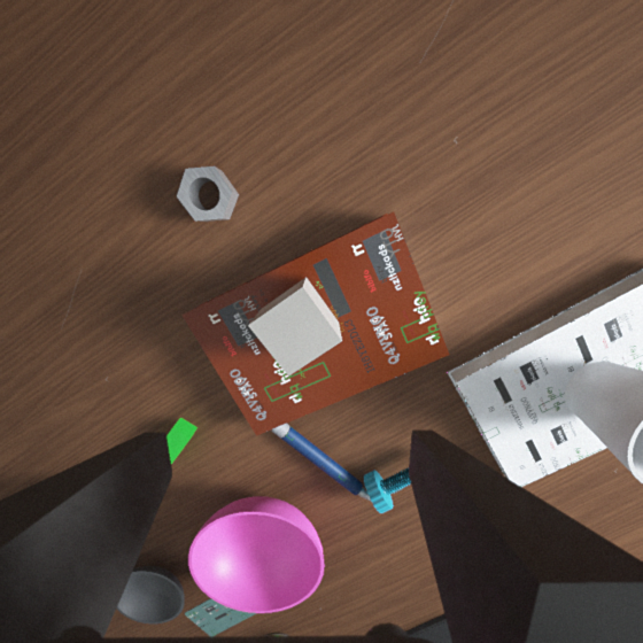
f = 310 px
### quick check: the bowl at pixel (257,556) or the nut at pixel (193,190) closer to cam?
The nut.

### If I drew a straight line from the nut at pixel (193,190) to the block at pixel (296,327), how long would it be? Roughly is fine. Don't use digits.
One hundred forty-four millimetres.

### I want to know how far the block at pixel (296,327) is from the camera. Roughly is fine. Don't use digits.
Two hundred twenty millimetres.

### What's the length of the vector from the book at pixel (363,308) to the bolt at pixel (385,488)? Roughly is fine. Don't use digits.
One hundred ninety-three millimetres.

